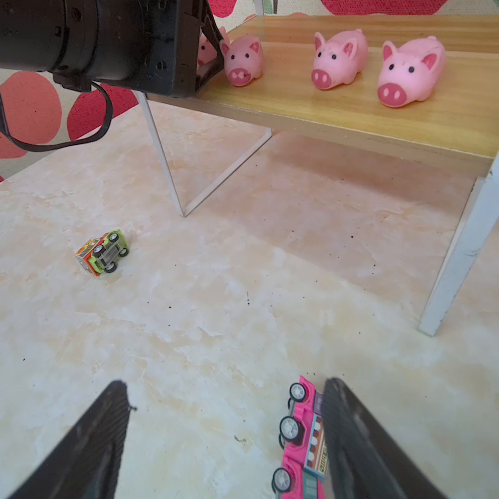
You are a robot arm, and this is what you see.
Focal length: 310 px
### Which way, left or right, should a helper shove the orange-green truck seen at (103, 253), as seen by the camera, so the gap between it and the gripper grows?
left

### If a sheet were pulled sideways across the picture so it covered the orange-green truck seen at (103, 253) before the pink truck seen at (302, 444), which side would it come from, left or right?
left

